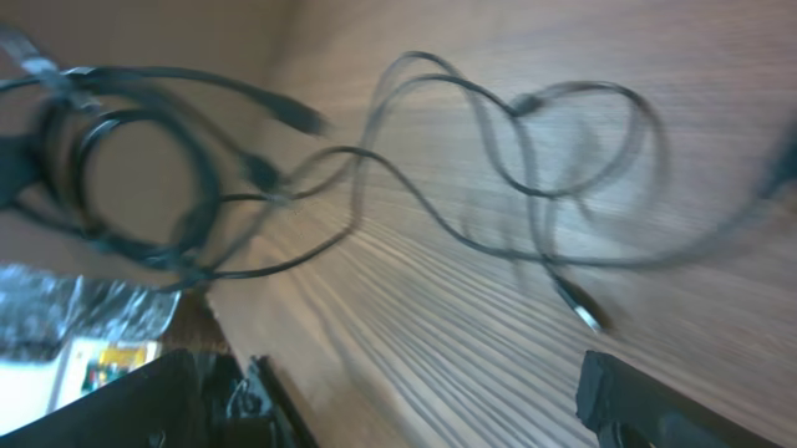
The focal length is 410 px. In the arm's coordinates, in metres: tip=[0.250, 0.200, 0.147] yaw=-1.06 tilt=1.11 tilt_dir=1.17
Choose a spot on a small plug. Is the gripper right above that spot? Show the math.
Small plug: at (579, 300)
Going straight down, the gripper lands at: (655, 374)
Error right in the picture ≈ -0.032 m
Error up in the picture ≈ 0.040 m
Picture right, in the arm's axes = (cos(yaw), sin(yaw)) = (cos(-1.06), sin(-1.06)) = (0.489, -0.872)
Picture up, in the arm's axes = (-sin(yaw), cos(yaw)) = (0.872, 0.489)
Move = error right × picture right + error up × picture up = -0.032 × (0.489, -0.872) + 0.040 × (0.872, 0.489) = (0.019, 0.047) m
Target = tip + move = (0.250, 0.200) + (0.019, 0.047) = (0.269, 0.247) m
Distance to move = √(0.019² + 0.047²) = 0.051 m
Lined up (within 0.02 m)? 0.051 ≥ 0.02, so no
